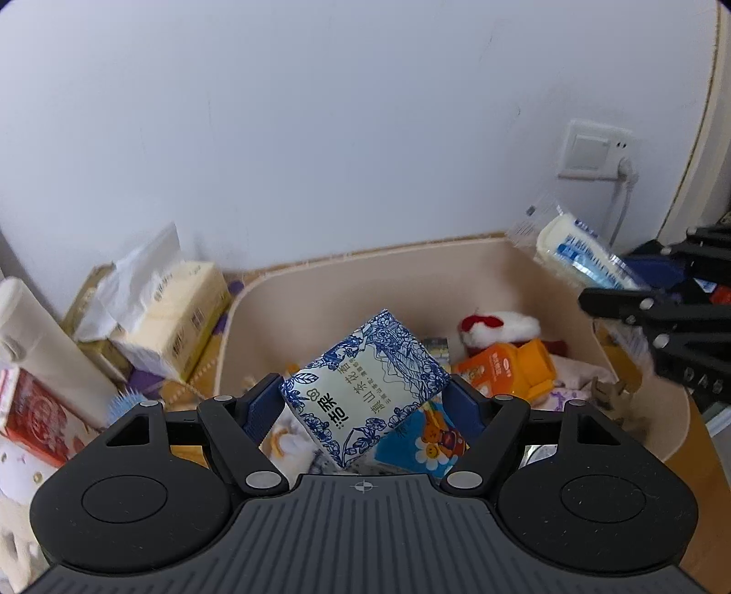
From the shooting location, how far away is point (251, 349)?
226mm

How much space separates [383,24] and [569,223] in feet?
0.765

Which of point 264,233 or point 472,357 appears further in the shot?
point 264,233

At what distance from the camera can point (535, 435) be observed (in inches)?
3.41

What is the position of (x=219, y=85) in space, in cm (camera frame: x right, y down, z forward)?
(-12.6, -19.1, 23.2)

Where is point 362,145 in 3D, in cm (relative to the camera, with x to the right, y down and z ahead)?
(-0.3, -15.8, 31.2)

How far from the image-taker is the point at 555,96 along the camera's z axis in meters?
0.298

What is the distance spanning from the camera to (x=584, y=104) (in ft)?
1.007

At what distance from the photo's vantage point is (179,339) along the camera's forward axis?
282 mm

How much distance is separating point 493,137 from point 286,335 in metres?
0.303

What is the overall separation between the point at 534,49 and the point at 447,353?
1.104 ft

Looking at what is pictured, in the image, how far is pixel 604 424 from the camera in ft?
0.240

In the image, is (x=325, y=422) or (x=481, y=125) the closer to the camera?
(x=325, y=422)

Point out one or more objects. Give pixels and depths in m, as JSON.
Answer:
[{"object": "beige bin", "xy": [411, 273], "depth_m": 0.252}, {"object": "orange bottle", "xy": [507, 365], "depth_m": 0.232}, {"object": "blue-patterned tissue pack", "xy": [362, 389], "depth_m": 0.128}, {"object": "bear packet", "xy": [424, 446], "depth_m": 0.166}]

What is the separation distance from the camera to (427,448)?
0.544ft

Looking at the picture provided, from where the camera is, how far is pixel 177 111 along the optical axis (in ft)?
0.771

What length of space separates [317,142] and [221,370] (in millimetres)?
229

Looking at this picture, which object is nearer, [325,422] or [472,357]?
[325,422]
